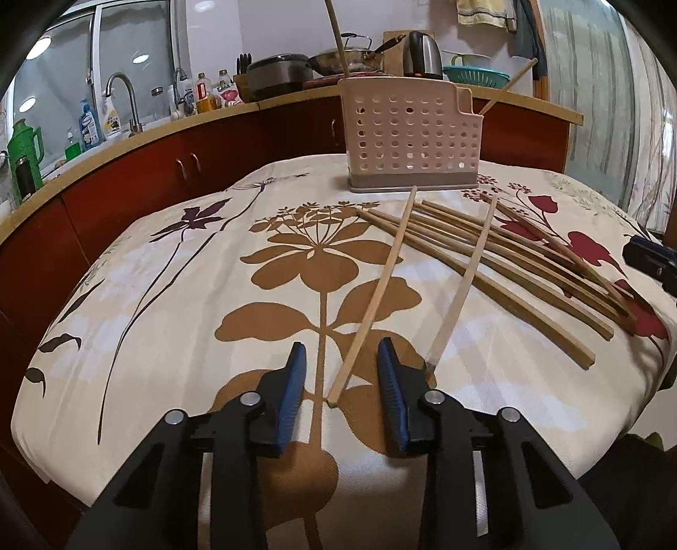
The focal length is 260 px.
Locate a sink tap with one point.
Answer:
[134,113]

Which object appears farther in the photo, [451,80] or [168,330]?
[451,80]

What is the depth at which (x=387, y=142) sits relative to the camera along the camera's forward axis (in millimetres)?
270

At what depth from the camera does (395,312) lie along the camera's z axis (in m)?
0.152

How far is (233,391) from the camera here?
118 mm

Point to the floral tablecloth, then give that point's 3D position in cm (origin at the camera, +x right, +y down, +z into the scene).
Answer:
[191,296], at (-11.8, 0.9, 18.1)

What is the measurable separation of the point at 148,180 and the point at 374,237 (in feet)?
2.255

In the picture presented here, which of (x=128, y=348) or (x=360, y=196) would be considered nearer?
(x=128, y=348)

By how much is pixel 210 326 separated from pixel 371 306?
0.343 ft

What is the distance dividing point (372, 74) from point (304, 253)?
0.986 m

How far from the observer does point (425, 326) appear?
0.464 ft

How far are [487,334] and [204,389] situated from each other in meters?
0.161

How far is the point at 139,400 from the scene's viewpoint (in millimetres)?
108

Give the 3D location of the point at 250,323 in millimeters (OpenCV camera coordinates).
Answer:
(-57, 24, 155)

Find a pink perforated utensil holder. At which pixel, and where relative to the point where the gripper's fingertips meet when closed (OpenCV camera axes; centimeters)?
(408, 136), offset (8.1, -21.1, 13.3)

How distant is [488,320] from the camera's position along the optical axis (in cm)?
13.7

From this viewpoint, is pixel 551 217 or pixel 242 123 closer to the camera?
pixel 551 217

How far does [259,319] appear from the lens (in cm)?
15.7

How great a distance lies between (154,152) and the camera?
0.515m

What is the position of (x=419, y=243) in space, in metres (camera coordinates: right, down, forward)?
(0.064, -0.034, 0.203)
